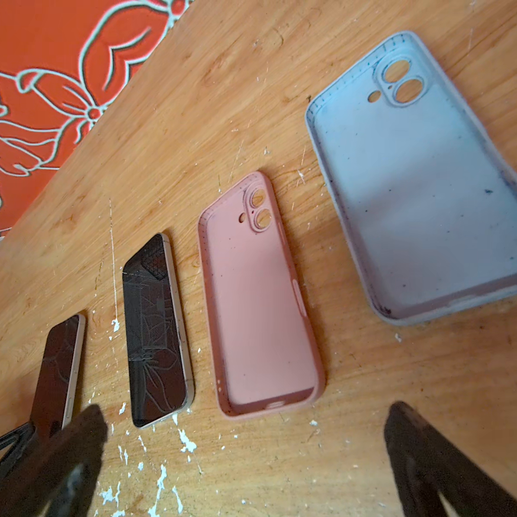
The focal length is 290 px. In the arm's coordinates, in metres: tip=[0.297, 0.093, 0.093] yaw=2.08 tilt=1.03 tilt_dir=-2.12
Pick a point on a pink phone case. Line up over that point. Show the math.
Pink phone case: pixel (266, 355)
Spot straight below the gripper: (340, 400)
Gap right in the image ≈ -0.044 m
Gap up in the image ≈ 0.022 m
Image right, in the arm's axes = (cos(yaw), sin(yaw)) = (cos(2.08), sin(2.08)) = (-0.487, 0.873)
Image up, in the arm's axes = (-sin(yaw), cos(yaw)) = (-0.873, -0.487)
Move = gap right × image right + gap up × image up = -0.044 × (-0.487, 0.873) + 0.022 × (-0.873, -0.487) = (0.002, -0.049) m
New position = tip + move = (0.297, 0.093) + (0.002, -0.049) = (0.299, 0.044) m
Length of the move = √(0.002² + (-0.049)²) = 0.049 m
Lined up to begin with (within 0.02 m)? 0.049 ≥ 0.02, so no
